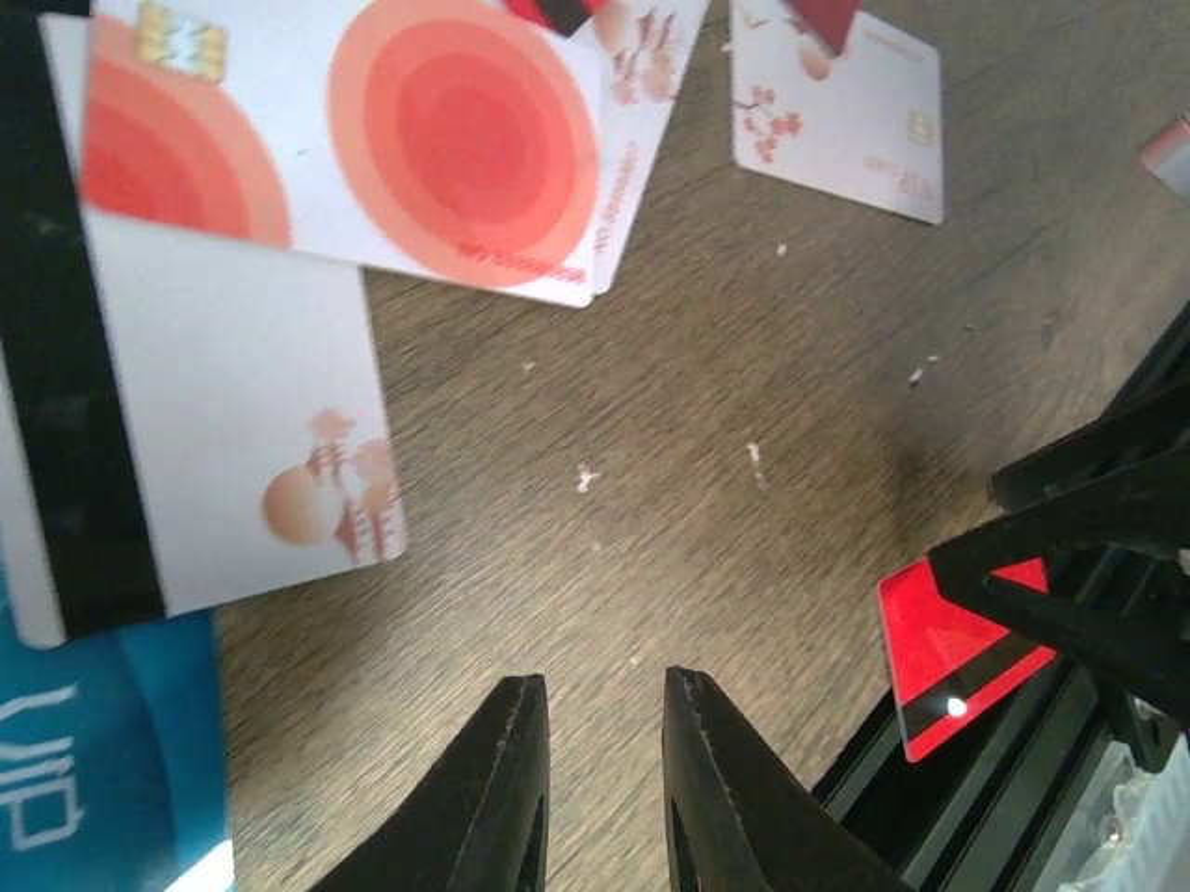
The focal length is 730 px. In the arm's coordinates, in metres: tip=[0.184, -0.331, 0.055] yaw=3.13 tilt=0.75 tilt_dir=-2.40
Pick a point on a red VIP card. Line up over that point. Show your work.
Red VIP card: at (956, 664)
Spot straight below the gripper: (464, 653)
Offset right in the image ≈ 0.159 m
Offset up in the image ≈ -0.024 m
Image right, in the arm's axes = (cos(yaw), sin(yaw)) = (cos(3.13), sin(3.13)) = (-1.000, 0.012)
Image up, in the arm's axes = (-sin(yaw), cos(yaw)) = (-0.012, -1.000)
Move = offset right × image right + offset up × image up = 0.159 × (-1.000, 0.012) + (-0.024) × (-0.012, -1.000) = (-0.159, 0.026) m
Goal = tip + move = (0.184, -0.331) + (-0.159, 0.026) = (0.025, -0.305) m
Length of the move = √((-0.159)² + 0.026²) = 0.161 m
Lined up before moving (within 0.02 m)? 0.161 ≥ 0.02, so no
